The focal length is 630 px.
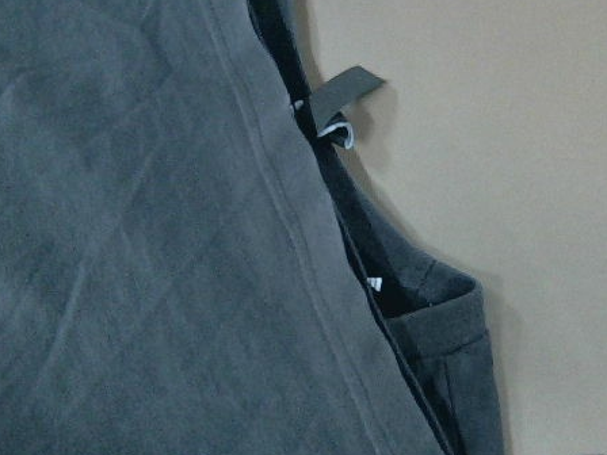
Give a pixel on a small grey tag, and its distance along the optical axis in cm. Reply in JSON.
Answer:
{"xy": [347, 88], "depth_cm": 24.8}

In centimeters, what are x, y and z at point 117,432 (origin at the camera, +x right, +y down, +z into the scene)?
(-7.0, 7.7, 23.9)

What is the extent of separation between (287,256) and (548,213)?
93 millimetres

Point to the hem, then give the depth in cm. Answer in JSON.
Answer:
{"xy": [313, 286], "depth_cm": 22.2}

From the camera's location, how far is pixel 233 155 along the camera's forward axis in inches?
9.69

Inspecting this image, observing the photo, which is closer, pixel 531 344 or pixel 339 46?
pixel 531 344

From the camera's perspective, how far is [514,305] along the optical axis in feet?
0.683

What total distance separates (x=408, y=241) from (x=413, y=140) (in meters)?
0.043

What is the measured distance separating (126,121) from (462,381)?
169 mm

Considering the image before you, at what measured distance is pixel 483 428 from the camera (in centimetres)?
19.8

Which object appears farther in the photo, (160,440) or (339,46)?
(339,46)

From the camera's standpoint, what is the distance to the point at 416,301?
0.216m

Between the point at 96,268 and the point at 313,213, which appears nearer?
the point at 313,213

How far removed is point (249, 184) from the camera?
0.790 feet

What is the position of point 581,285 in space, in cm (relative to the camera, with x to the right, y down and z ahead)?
(9.3, 1.9, 20.3)

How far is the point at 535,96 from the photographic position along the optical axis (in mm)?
230

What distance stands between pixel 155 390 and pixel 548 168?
0.544ft

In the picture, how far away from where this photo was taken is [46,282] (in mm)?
260

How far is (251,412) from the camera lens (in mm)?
223
